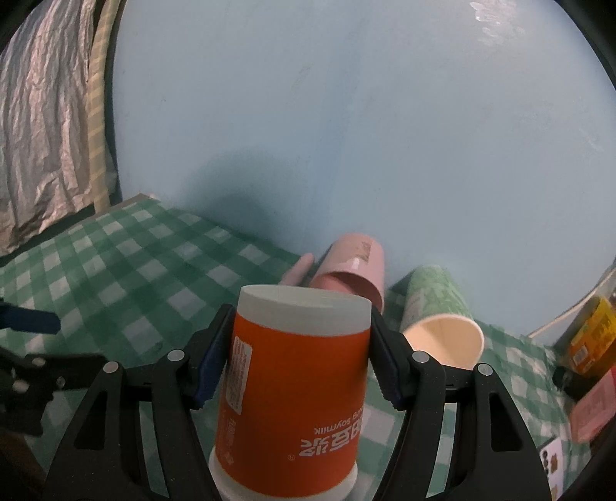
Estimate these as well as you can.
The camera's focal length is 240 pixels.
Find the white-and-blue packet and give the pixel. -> White-and-blue packet not visible
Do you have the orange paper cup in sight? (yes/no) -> Yes
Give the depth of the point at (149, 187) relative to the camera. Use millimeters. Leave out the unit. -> 405
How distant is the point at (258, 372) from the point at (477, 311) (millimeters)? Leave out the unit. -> 339
